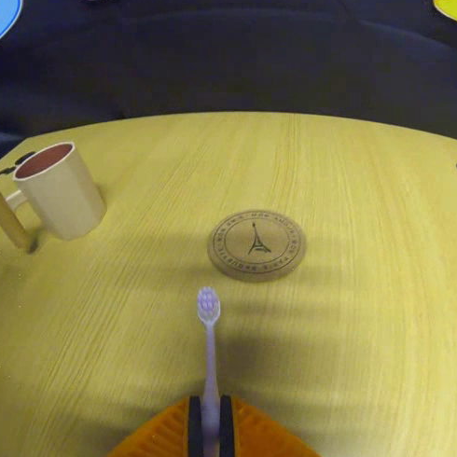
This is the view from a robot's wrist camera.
Q: As a diptych made by cutting this image in two, which panel omits the beige cup, left or right?
[a] left
[b] right
A: [b]
Q: With x growing to the right, is centre_x minus the beige cup's x less than zero?
[a] no
[b] yes
A: [a]
